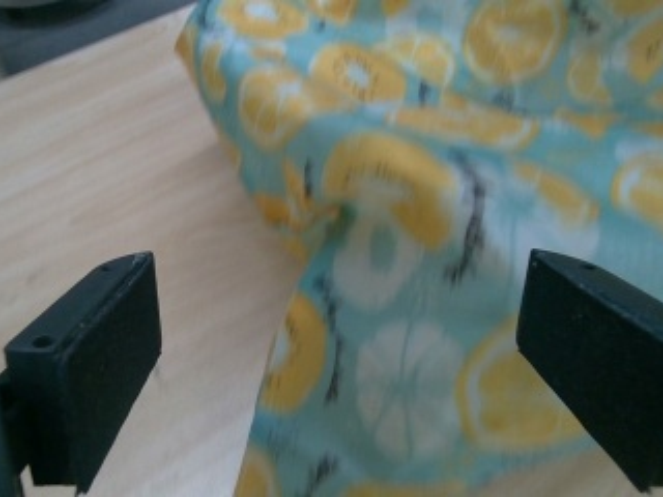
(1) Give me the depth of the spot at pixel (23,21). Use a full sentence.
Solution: The z-distance from the camera to the spot at pixel (23,21) is 146.4 centimetres.
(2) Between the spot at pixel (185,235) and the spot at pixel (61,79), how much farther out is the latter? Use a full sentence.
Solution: Subtracting the depth of the spot at pixel (185,235) from that of the spot at pixel (61,79) gives 8.6 centimetres.
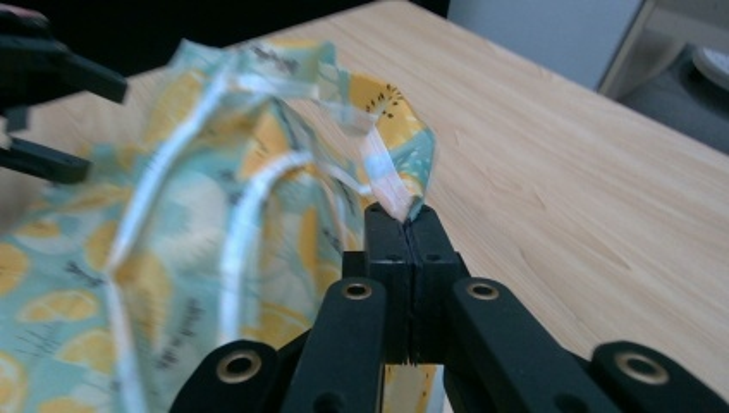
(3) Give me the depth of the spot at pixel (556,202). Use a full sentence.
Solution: The z-distance from the camera to the spot at pixel (556,202) is 30.6 centimetres.
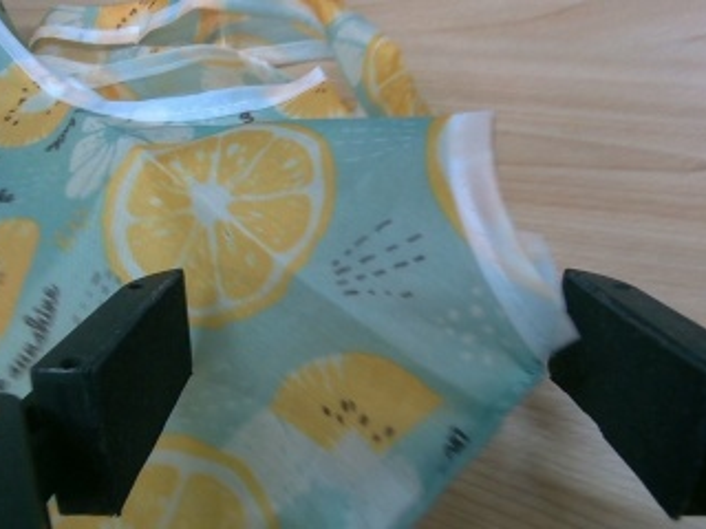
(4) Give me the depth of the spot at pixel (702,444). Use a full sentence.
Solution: The z-distance from the camera to the spot at pixel (702,444) is 6.5 centimetres.
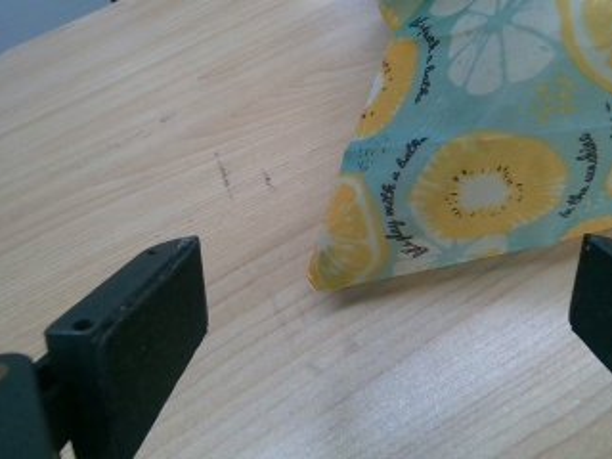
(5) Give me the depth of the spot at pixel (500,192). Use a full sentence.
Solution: The z-distance from the camera to the spot at pixel (500,192) is 14.2 centimetres.
